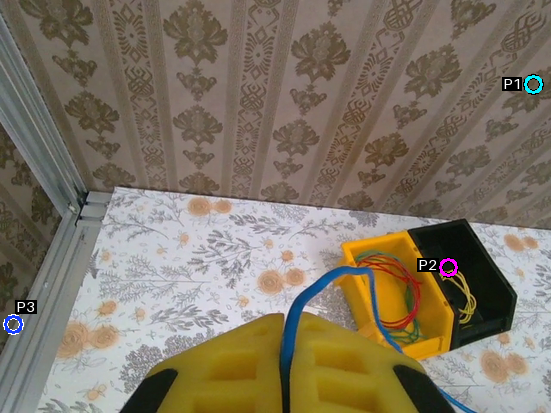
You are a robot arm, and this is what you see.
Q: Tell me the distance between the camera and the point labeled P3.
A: 47.5 centimetres.
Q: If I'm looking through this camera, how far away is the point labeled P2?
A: 59.6 centimetres.
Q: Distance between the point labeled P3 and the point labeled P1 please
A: 77.4 centimetres.
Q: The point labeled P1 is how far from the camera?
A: 41.9 centimetres.
